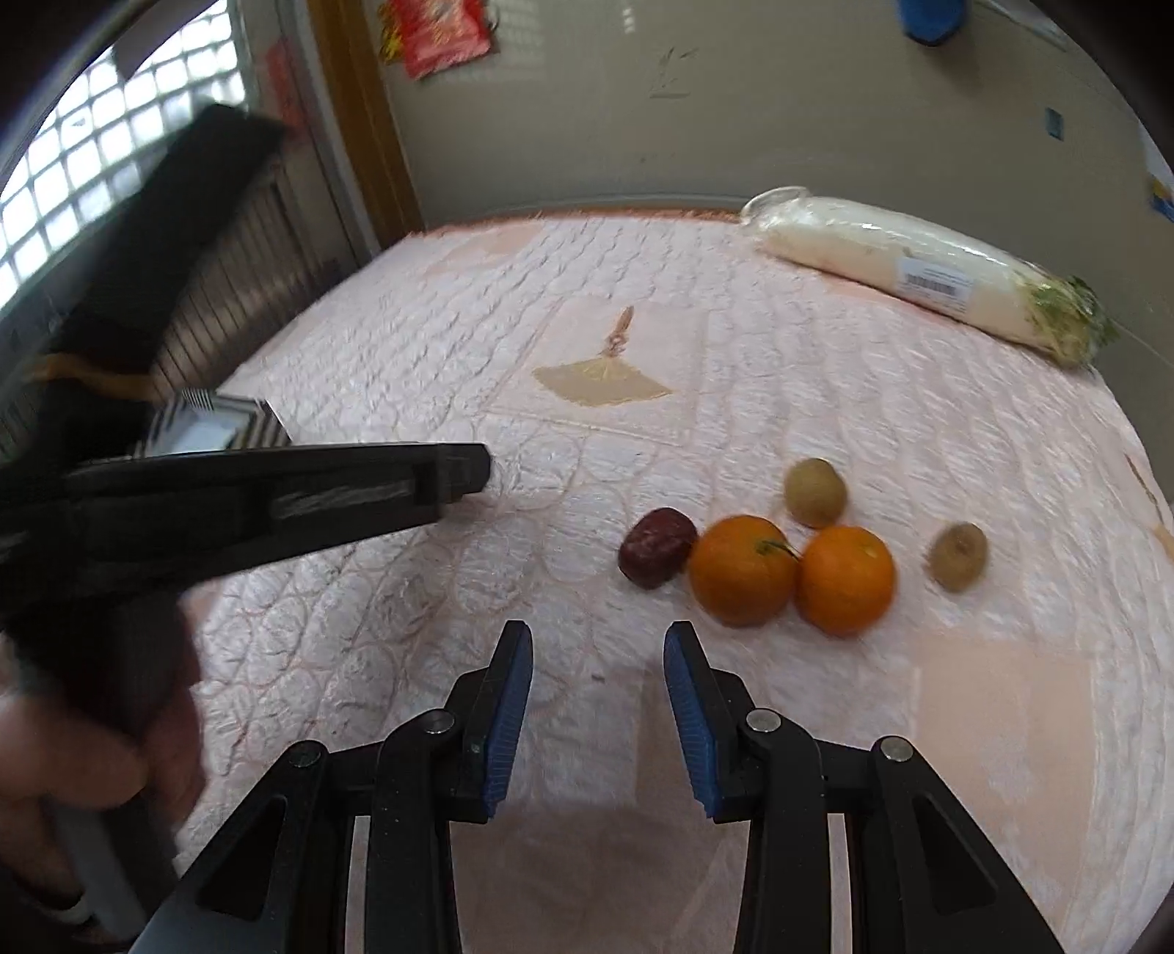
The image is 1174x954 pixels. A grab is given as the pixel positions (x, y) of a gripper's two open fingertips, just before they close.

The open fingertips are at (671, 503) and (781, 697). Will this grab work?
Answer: No

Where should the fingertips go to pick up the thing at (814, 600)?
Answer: [[781, 525], [788, 659]]

